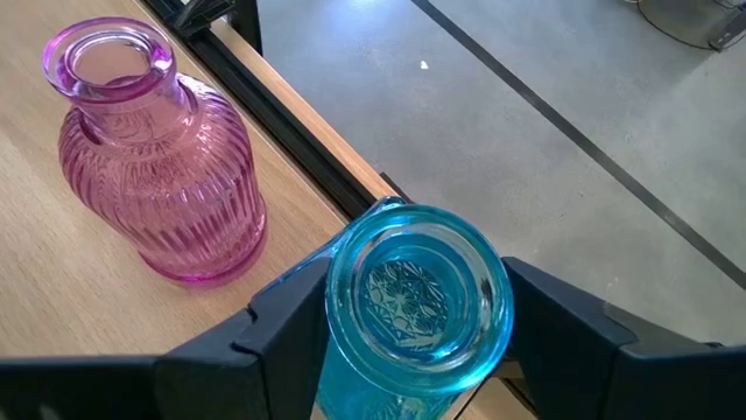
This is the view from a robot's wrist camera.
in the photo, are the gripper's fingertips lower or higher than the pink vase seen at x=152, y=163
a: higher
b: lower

b

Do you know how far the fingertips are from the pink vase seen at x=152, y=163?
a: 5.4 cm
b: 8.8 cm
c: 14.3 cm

b

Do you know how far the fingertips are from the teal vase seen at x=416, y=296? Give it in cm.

1.7 cm

